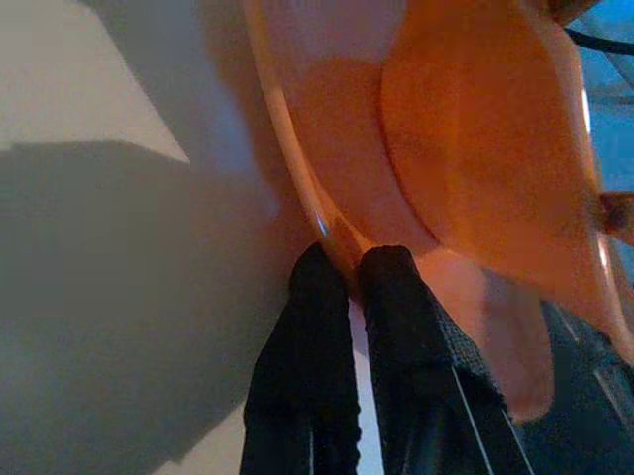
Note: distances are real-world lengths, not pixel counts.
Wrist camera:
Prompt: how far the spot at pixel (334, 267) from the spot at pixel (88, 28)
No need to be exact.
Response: 7 cm

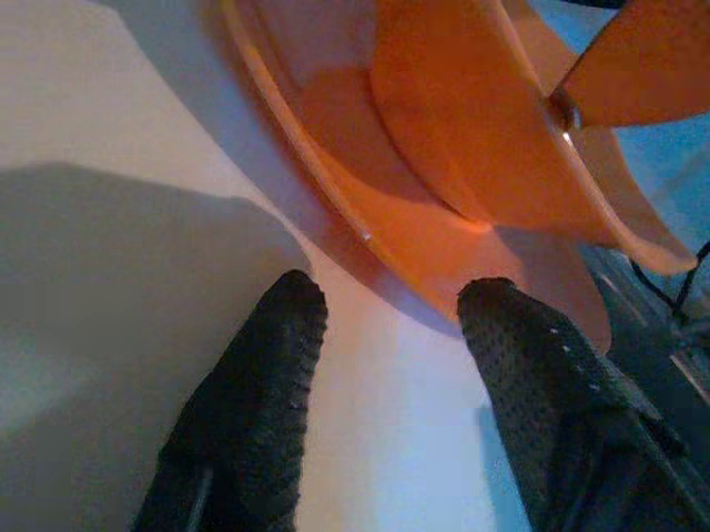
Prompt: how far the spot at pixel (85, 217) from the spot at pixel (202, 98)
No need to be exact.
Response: 5 cm

